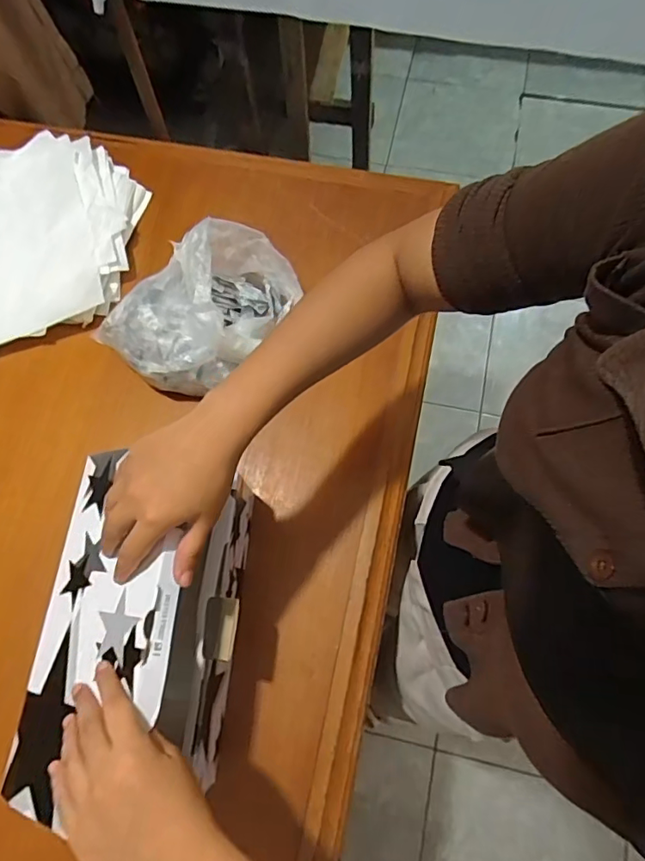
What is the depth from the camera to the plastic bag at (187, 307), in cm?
60.2
